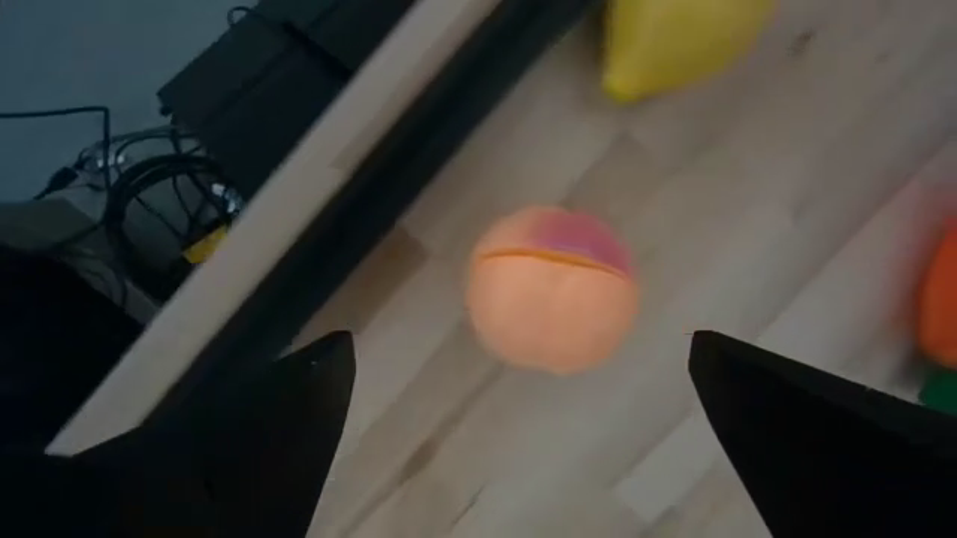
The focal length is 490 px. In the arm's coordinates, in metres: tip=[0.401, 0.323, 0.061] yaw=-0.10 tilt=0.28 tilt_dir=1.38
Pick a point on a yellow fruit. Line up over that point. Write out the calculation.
Yellow fruit: pixel (676, 39)
Spot straight below the gripper: (514, 332)
Gap right in the picture ≈ 0.048 m
Gap up in the picture ≈ 0.084 m
Picture right, in the arm's axes = (cos(yaw), sin(yaw)) = (cos(-0.10), sin(-0.10)) = (0.995, -0.100)
Picture up, in the arm's axes = (-sin(yaw), cos(yaw)) = (0.100, 0.995)
Move = gap right × picture right + gap up × picture up = 0.048 × (0.995, -0.100) + 0.084 × (0.100, 0.995) = (0.056, 0.079) m
New position = tip + move = (0.401, 0.323) + (0.056, 0.079) = (0.457, 0.402) m
Length of the move = √(0.056² + 0.079²) = 0.097 m
Lined up before moving (within 0.02 m)? 0.097 ≥ 0.02, so no
